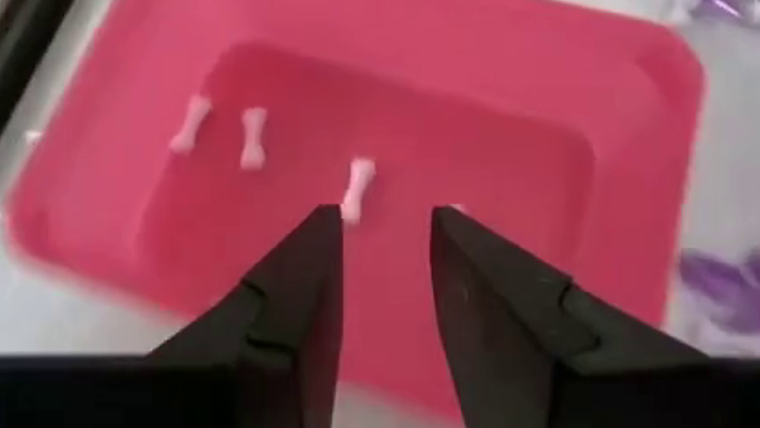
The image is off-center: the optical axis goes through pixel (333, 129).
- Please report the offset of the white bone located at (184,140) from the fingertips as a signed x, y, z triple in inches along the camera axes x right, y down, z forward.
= (-2.8, -0.6, 5.2)
